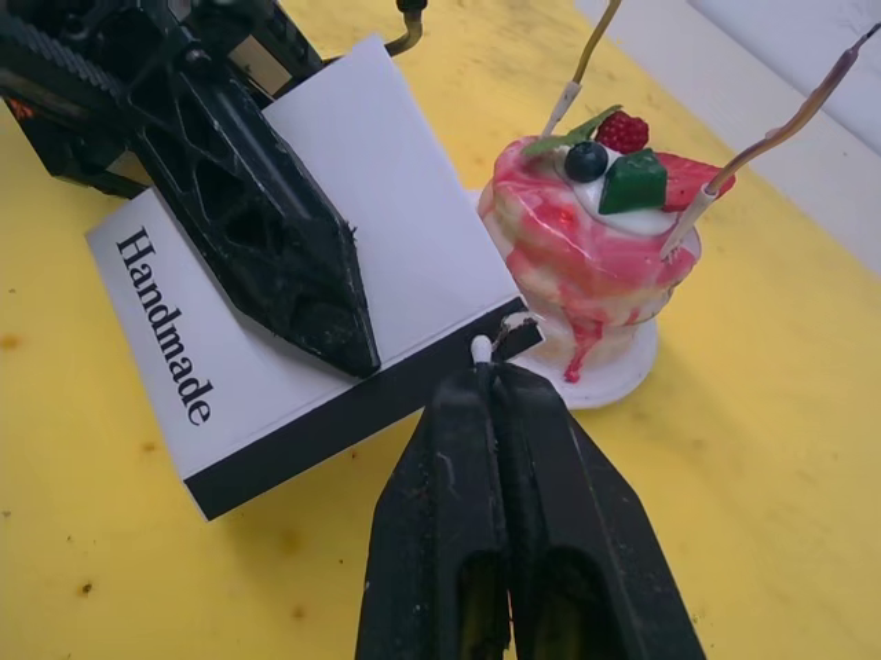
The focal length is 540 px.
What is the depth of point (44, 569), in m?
0.14
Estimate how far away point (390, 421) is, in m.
0.11
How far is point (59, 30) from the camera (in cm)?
11.0
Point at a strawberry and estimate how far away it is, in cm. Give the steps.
Position in the image: (622, 131)
Endpoints: (603, 123), (646, 142)
Apparent size = sqrt((646 - 603)^2 + (142 - 123)^2) = 47 px
Real size: about 1.7 cm
Distance from the camera = focal length * real size / apparent size = 540 * 1.7 / 47 = 19.5 cm
